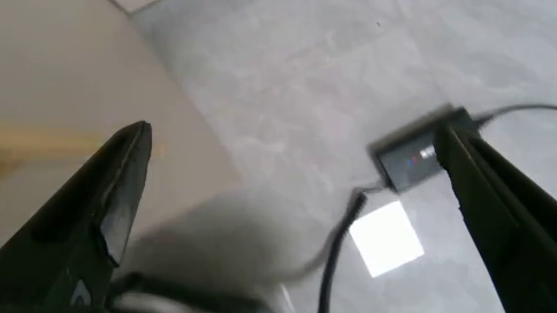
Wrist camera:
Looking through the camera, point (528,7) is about 78.6 cm away.
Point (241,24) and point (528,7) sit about 59.9 cm from each other.
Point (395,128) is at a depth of 79.8 cm.
